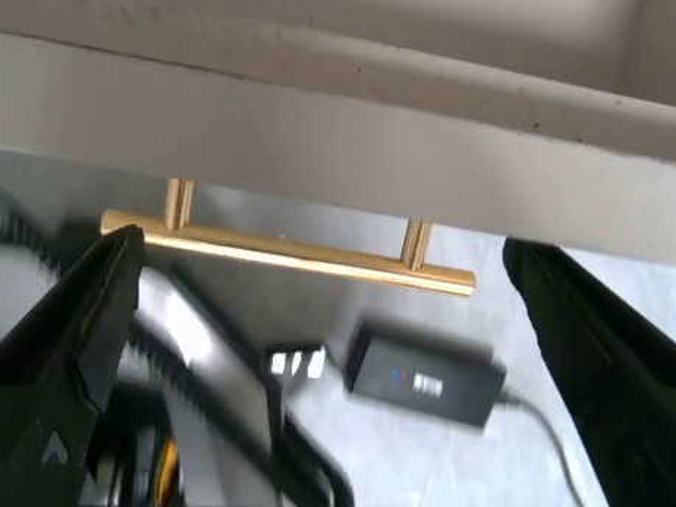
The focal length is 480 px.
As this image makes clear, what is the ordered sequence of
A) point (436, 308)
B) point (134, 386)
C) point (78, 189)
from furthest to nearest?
point (436, 308), point (78, 189), point (134, 386)

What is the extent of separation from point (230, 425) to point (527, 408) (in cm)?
58.1

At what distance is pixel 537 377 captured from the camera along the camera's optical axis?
81.2cm

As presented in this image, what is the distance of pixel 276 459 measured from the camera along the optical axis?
17.94 inches

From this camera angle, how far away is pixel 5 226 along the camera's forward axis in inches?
14.39

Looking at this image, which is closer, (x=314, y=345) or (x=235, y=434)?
(x=235, y=434)

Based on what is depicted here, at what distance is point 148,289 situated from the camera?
1.301 ft

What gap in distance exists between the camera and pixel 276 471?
17.97 inches

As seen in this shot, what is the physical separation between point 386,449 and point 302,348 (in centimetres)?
23.5

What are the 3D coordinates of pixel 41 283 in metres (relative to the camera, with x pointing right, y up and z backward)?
(-0.242, -0.025, -0.369)

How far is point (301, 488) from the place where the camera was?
0.473 m

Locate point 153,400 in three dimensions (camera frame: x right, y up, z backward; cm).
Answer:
(-16.3, -13.1, -40.8)

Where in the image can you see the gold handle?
(288, 255)

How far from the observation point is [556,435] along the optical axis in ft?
2.776

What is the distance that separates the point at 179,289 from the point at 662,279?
2.197 ft

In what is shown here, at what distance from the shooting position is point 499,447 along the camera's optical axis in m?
0.837

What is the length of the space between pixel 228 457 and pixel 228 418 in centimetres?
4.2

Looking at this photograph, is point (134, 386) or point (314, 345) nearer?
point (134, 386)
